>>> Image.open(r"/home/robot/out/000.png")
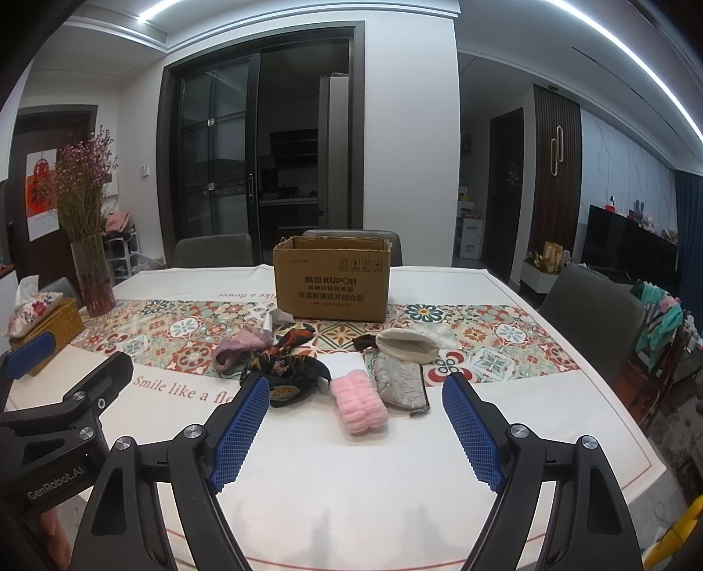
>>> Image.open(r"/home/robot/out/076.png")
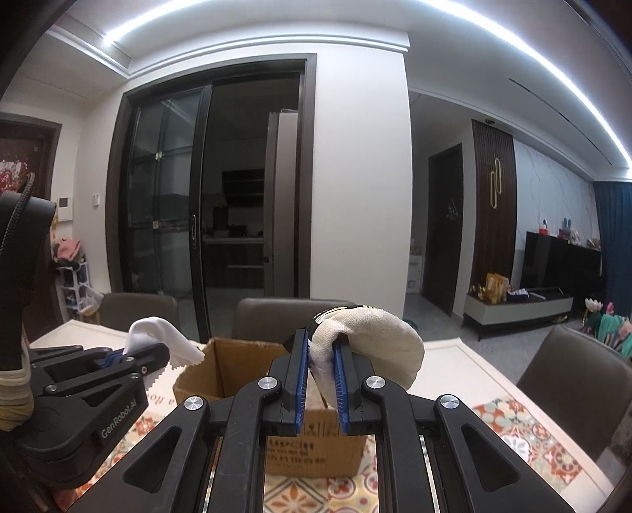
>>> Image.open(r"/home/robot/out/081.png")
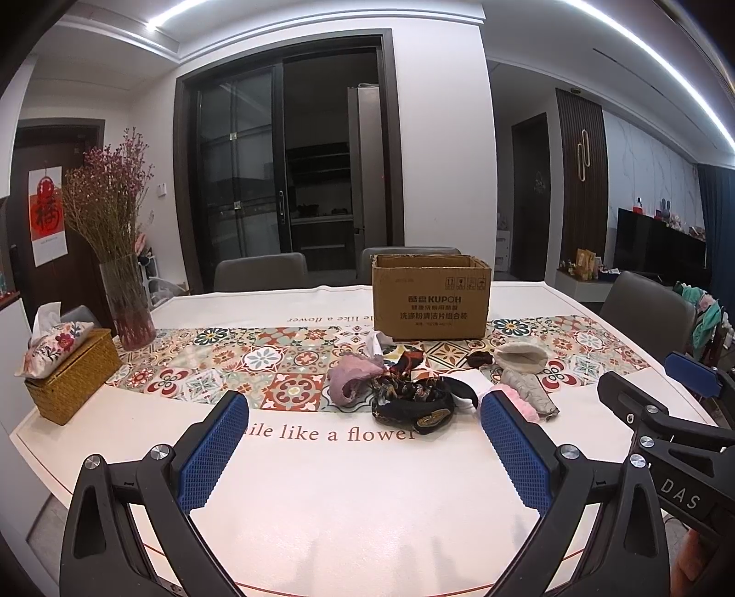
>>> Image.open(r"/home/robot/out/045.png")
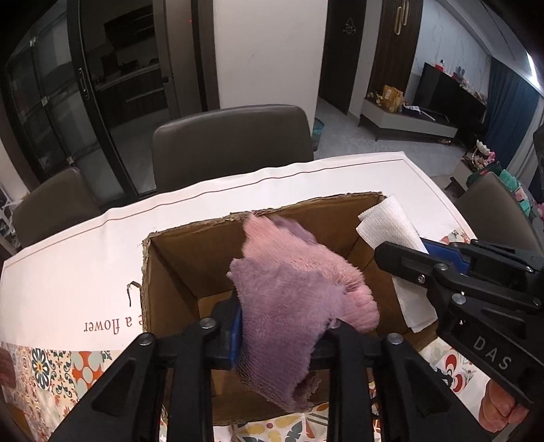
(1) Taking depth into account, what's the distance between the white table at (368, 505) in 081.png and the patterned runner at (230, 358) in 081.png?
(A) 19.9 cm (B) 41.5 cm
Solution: (B) 41.5 cm
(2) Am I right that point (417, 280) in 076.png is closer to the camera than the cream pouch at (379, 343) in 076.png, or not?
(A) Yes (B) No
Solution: (B) No
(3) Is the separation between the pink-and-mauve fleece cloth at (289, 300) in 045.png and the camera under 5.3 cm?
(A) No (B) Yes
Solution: (A) No
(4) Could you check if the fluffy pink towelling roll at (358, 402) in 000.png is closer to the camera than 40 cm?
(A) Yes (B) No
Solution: (A) Yes
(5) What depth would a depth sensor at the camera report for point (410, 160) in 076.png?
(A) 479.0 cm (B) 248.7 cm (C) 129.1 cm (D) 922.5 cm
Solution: (C) 129.1 cm
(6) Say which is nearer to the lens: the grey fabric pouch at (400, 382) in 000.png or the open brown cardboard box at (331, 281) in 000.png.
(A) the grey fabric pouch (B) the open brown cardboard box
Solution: (A) the grey fabric pouch
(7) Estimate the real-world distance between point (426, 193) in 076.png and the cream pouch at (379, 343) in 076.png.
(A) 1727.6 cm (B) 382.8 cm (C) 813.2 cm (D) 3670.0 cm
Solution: (B) 382.8 cm
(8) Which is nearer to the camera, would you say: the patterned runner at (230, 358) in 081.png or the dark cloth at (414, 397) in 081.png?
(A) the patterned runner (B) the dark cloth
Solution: (B) the dark cloth
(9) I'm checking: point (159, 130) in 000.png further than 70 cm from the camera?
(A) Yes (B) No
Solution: (A) Yes
